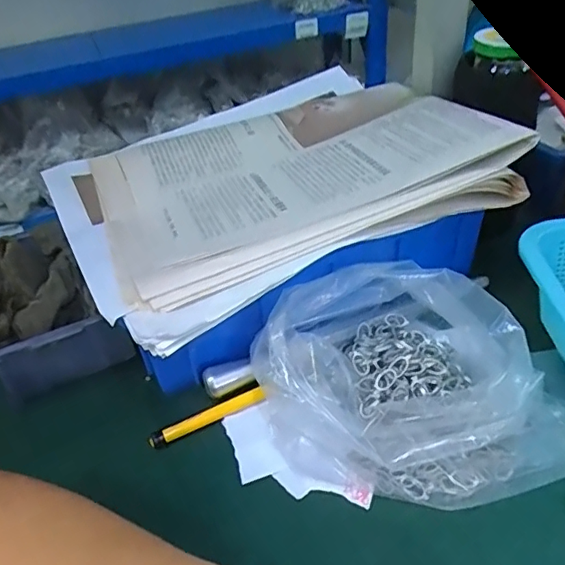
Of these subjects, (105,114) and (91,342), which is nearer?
(91,342)

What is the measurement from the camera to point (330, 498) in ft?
1.02

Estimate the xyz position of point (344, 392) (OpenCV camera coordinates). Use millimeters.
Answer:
(37, 67, 322)

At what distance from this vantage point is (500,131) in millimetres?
351

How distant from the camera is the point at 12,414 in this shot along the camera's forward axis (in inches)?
15.26

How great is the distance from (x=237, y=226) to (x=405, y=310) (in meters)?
0.15

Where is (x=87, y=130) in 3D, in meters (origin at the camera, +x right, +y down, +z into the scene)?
(-0.644, -0.504, 1.761)

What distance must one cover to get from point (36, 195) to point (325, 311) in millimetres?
1881

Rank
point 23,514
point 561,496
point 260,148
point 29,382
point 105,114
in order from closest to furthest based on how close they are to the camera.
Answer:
point 23,514
point 561,496
point 29,382
point 260,148
point 105,114

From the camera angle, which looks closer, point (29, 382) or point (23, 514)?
point (23, 514)

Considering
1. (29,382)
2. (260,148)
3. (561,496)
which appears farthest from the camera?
(260,148)

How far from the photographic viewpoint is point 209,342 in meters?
0.37

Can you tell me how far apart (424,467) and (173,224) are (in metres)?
0.22

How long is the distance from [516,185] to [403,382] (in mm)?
160

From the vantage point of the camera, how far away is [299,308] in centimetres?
33.9

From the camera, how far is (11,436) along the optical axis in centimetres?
38.9

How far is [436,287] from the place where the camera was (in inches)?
14.03

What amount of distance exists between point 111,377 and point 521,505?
28.9 centimetres

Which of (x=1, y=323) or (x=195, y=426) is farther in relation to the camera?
(x=1, y=323)

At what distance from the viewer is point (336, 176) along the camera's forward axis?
0.36m

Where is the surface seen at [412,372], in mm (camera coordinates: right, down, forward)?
(81, 56, 330)

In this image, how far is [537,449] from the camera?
315 mm

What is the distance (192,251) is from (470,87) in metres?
0.26
